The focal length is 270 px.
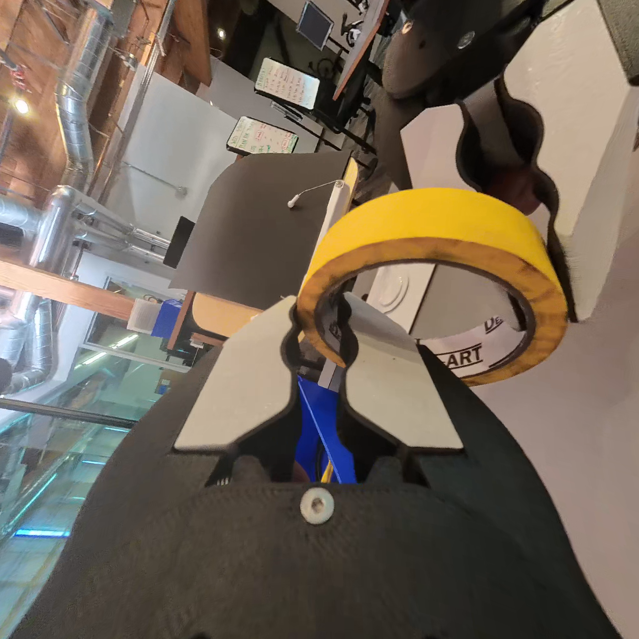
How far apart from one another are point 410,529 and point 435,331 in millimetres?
360

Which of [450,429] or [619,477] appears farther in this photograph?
[619,477]

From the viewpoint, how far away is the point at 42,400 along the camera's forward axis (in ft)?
9.79

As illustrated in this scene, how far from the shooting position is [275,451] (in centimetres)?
7.2

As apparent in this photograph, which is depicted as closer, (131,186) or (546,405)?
(546,405)

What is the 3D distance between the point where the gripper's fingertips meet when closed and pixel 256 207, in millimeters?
406

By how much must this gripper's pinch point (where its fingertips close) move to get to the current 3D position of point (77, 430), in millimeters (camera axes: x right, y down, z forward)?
(-3794, 1747, 4064)

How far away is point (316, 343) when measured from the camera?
12.7cm

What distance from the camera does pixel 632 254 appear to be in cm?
21.3

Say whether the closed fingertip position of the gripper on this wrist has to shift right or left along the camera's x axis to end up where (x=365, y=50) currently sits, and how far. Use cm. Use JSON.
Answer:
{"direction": "right", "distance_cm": 32.7}

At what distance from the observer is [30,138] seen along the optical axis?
292.2cm

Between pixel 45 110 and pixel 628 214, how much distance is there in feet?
15.65

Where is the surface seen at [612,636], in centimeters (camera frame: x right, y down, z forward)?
(4.3, 4.6, 3.9)

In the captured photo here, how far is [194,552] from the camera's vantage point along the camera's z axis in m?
0.04

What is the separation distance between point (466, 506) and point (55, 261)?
342.6 cm

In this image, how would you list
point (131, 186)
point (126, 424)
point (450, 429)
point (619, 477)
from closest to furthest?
point (450, 429) → point (619, 477) → point (126, 424) → point (131, 186)

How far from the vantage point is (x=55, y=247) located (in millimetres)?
2374

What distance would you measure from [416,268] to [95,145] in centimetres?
430.8

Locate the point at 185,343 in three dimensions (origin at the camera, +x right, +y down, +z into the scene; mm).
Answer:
(-1743, 315, 3497)

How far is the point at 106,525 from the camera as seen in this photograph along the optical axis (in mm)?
50

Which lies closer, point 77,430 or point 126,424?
point 126,424

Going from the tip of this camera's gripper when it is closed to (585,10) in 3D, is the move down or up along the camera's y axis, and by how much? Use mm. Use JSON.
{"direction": "up", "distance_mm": 85}

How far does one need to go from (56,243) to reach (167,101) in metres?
2.85

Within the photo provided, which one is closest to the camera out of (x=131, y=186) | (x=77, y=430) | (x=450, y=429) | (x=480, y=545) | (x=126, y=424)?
(x=480, y=545)

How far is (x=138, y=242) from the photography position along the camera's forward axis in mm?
3934

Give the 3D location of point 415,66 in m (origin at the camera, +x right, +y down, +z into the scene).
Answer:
(0.043, -0.115, 0.122)

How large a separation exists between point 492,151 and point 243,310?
14.64 inches
